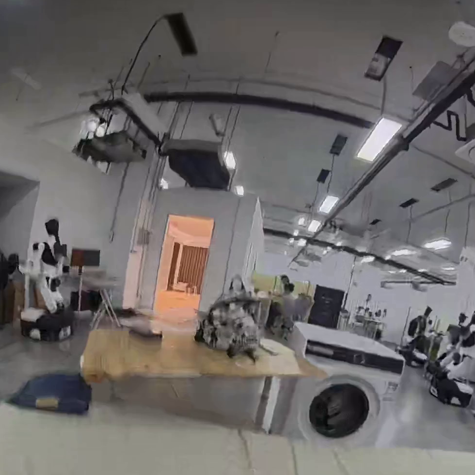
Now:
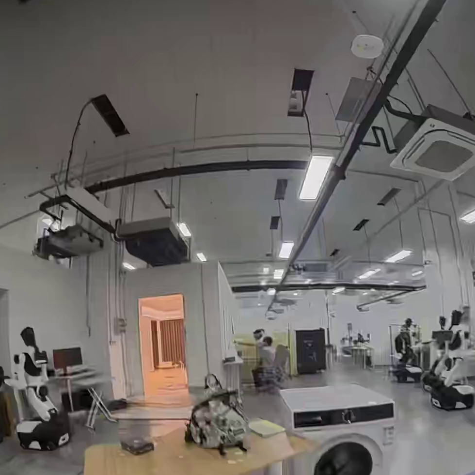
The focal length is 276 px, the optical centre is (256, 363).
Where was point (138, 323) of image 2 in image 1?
[163, 239]
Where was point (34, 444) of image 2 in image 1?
[35, 332]
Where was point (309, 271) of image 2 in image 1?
[345, 231]
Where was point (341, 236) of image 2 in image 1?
[386, 208]
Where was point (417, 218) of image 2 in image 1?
[466, 213]
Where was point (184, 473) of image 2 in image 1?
[189, 361]
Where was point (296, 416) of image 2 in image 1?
[309, 343]
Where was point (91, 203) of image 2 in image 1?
[144, 112]
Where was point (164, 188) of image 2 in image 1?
[220, 114]
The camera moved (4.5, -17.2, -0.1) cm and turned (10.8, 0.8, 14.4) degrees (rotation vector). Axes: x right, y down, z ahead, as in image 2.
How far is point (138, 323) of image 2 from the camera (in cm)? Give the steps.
In image 1: (163, 239)
Lens distortion: too large to triangulate
Depth by eye ≈ 606.2 cm
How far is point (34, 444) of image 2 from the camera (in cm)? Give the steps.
In image 1: (35, 332)
Lens distortion: too large to triangulate
Depth by eye ≈ 260.3 cm
